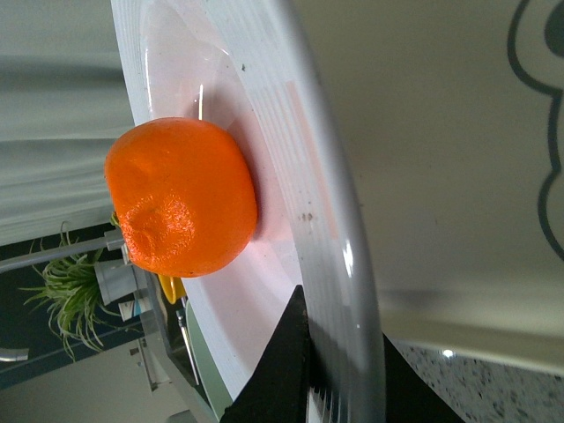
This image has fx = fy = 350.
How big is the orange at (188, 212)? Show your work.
Actual size ≈ 6.6 cm
Edges: (160, 118), (207, 273)
Size in the image = √((207 − 160)² + (273 − 118)²) = 162 px
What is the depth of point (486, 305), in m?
0.121
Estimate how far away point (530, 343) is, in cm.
11.0
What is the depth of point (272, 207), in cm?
14.7
